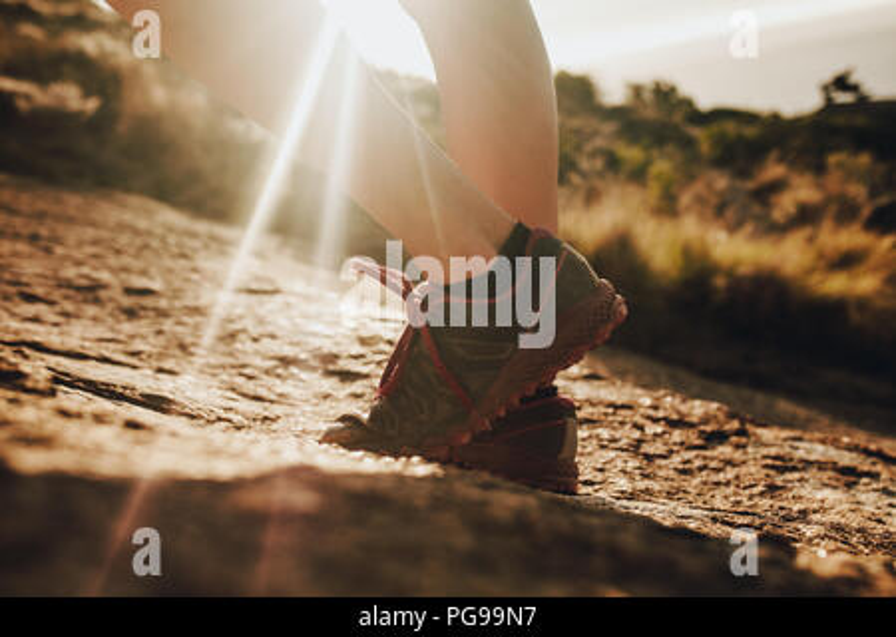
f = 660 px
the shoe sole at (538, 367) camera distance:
50.8 centimeters
